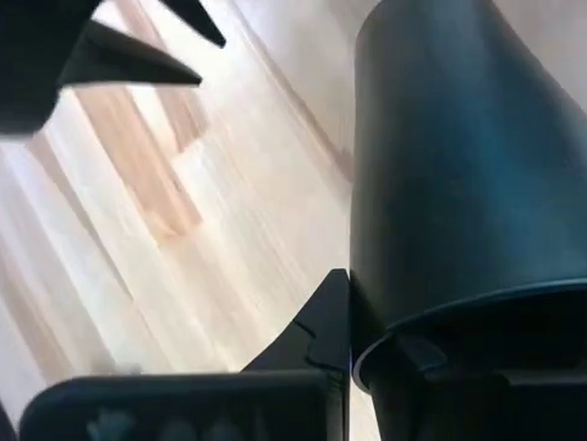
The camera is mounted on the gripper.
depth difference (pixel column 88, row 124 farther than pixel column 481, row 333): 20.7 cm
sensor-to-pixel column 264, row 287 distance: 26.5 cm
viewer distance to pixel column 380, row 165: 10.2 cm
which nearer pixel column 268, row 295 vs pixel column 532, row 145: Pixel column 532, row 145
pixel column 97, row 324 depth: 32.6 cm
